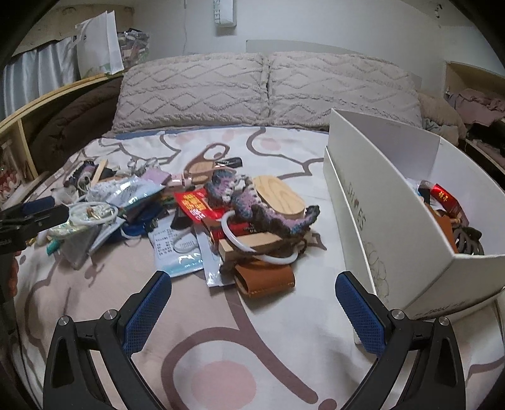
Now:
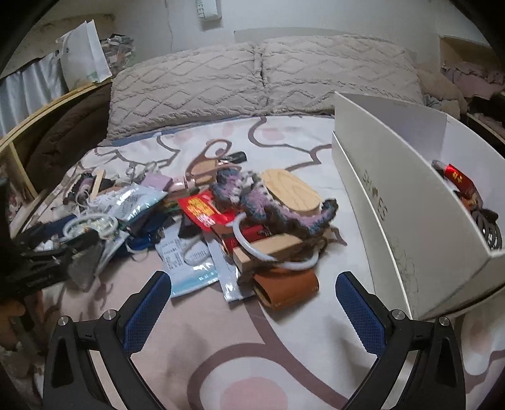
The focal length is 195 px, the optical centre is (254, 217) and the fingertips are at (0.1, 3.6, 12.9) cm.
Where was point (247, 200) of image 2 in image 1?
[237, 200]
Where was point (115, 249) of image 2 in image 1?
[109, 233]
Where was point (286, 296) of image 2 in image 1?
[263, 287]
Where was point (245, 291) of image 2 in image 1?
[226, 279]
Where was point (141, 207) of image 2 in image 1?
[139, 196]
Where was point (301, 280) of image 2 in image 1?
[279, 274]
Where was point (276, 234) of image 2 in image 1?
[260, 232]
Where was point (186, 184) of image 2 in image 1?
[183, 181]
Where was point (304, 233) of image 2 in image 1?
[285, 232]
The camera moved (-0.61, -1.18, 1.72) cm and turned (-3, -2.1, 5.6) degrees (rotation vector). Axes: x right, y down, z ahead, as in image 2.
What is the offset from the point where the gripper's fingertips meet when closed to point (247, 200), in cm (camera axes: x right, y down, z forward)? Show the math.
In image 1: (237, 200)
Lens distortion: too large to triangulate
Depth ~ 20.4 cm
Right of the camera = (x - centre x) * depth / focal length = (247 - 254) * 20.4 / 195 = -0.7 cm
Down from the camera = (y - centre y) * depth / focal length = (200 - 217) * 20.4 / 195 = -1.8 cm
Offset = (right, down, depth) - fingertips = (-0.7, -1.8, 20.4) - (0.1, 3.6, 12.9) = (-0.8, -5.4, 7.5) cm
Between the fingers? no
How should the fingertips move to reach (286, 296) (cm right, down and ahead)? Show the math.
In image 1: (263, 287)
Lens distortion: too large to triangulate
Depth ~ 13.1 cm
Right of the camera ~ 2.3 cm
Down from the camera ~ 5.7 cm
Offset = (right, down, depth) - fingertips = (2.3, 5.7, 13.1) - (0.1, 3.6, 12.9) = (2.2, 2.1, 0.2) cm
Between the fingers? no
